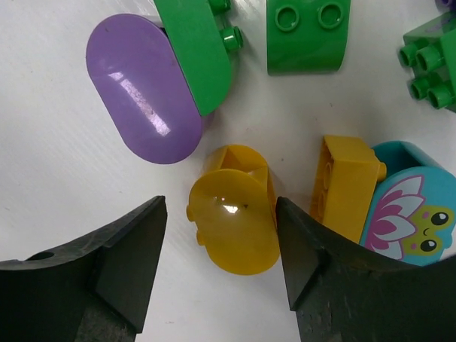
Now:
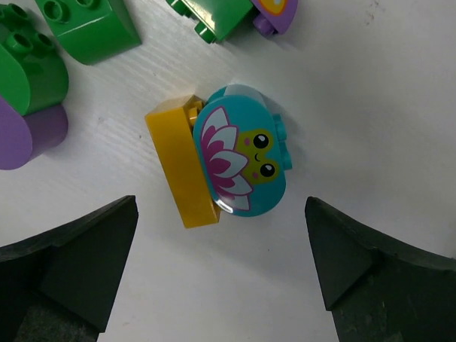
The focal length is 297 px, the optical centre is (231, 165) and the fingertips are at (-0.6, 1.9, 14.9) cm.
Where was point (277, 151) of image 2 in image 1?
[448, 232]
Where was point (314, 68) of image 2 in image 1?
out of view
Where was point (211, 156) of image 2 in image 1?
[381, 217]
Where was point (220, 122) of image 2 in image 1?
[411, 189]
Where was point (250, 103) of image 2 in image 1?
[452, 180]
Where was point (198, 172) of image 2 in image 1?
[359, 226]
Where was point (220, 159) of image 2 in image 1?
[388, 222]
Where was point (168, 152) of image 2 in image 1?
[340, 199]
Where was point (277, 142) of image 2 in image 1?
[453, 224]
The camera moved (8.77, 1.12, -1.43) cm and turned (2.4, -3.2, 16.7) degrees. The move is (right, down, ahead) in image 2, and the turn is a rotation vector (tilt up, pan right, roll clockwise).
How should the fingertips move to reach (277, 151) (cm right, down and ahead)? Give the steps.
In image 1: (448, 232)
Lens distortion: small
Without the rotation = (448, 232) rotated by (-2.4, 3.2, -16.7) degrees = (489, 177)
Parallax in x = 489 - 277 = 212 px
Pixels from centre = 489 - 231 = 258 px
Depth = (focal length * move right - pixels from centre * move ahead) / parallax = (297 * 8.77 - 258 * (-1.43)) / 212 = (2604.69 - (-368.94)) / 212 = 2973.63 / 212 = 14.0 cm
Right of the camera = (x - centre x) * depth / focal length = (277 - 231) * 14.0 / 297 = 2.2 cm
Down from the camera = (y - centre y) * depth / focal length = (151 - 165) * 14.0 / 297 = -0.7 cm
From the fingertips = (right, down, depth) - fingertips = (2.2, -0.7, 14.0) - (-0.6, 1.9, 14.9) = (2.8, -2.6, -0.9) cm
Would closing now pinch that exact spot? no
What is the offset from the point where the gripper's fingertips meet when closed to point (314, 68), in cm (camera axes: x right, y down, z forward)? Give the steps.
In image 1: out of view, so can't triangulate
Estimated depth ~ 15.1 cm
Right of the camera = (x - centre x) * depth / focal length = (314 - 231) * 15.1 / 297 = 4.2 cm
Down from the camera = (y - centre y) * depth / focal length = (68 - 165) * 15.1 / 297 = -4.9 cm
From the fingertips = (right, down, depth) - fingertips = (4.2, -4.9, 15.1) - (-0.6, 1.9, 14.9) = (4.8, -6.8, 0.2) cm
Would closing now pinch that exact spot? no
